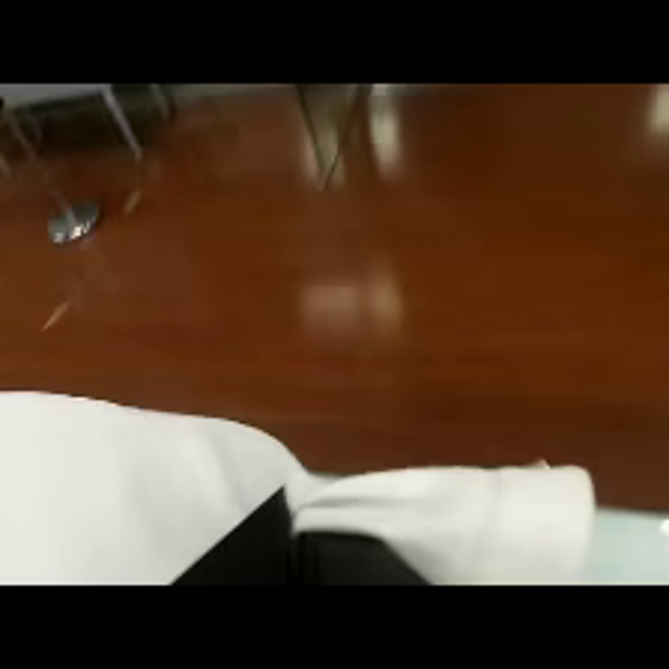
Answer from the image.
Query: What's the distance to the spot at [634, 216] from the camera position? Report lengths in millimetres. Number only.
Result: 937
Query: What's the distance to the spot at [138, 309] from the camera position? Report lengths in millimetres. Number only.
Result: 1093
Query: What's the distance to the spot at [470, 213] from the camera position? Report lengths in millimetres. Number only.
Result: 1038
